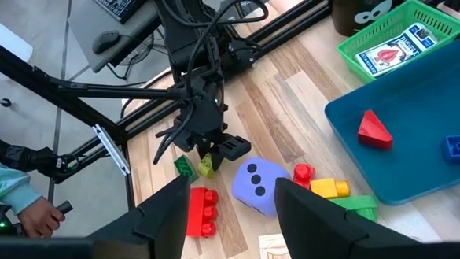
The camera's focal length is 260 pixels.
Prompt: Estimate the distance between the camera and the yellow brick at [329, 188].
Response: 41.0 cm

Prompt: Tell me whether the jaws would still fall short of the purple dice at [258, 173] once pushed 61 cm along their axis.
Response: no

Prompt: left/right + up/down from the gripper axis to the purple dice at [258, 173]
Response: right: 7.2 cm, down: 14.2 cm

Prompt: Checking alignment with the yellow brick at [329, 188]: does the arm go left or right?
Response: right

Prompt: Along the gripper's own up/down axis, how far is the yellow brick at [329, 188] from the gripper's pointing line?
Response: down: 15.7 cm

